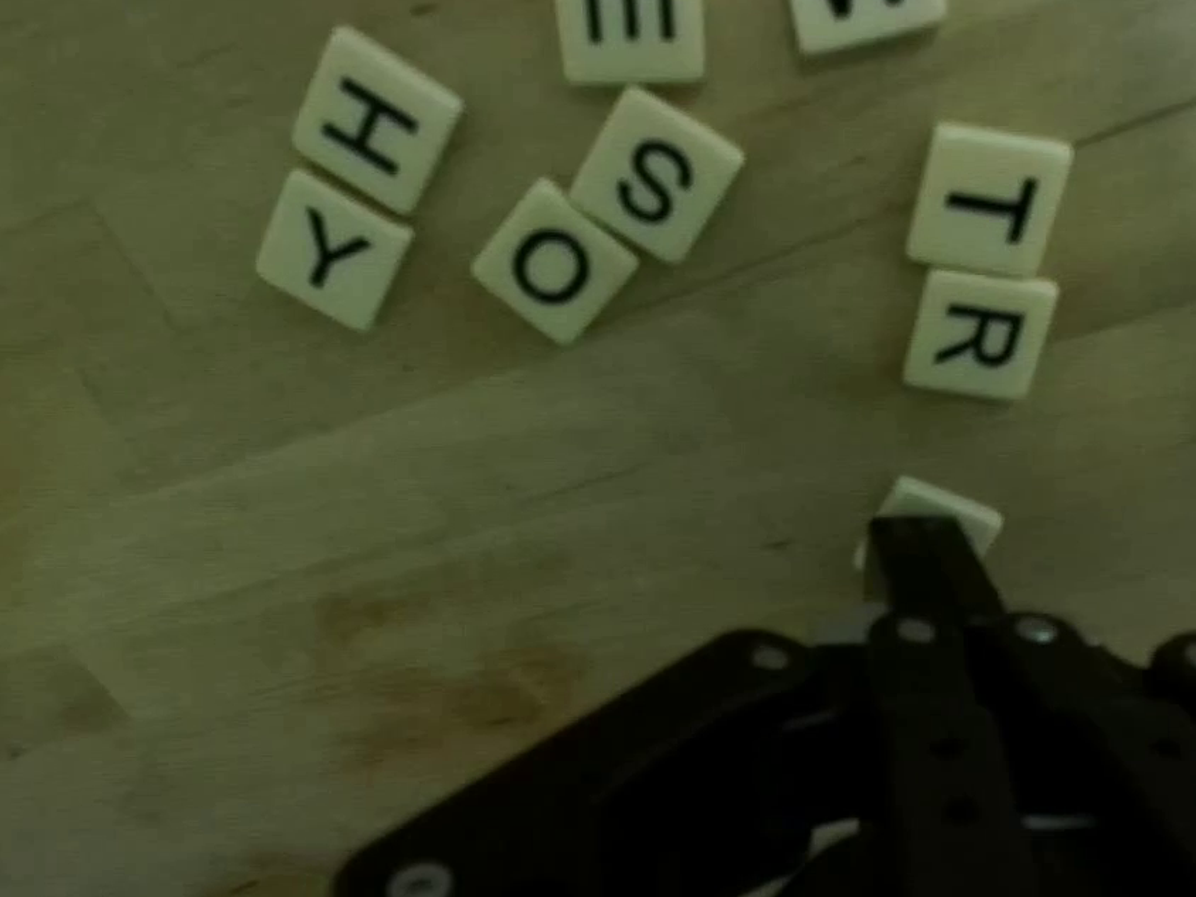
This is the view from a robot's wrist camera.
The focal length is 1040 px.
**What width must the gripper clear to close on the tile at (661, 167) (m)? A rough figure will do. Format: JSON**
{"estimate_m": 0.02}

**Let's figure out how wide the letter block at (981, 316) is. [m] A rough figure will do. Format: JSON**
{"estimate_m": 0.02}

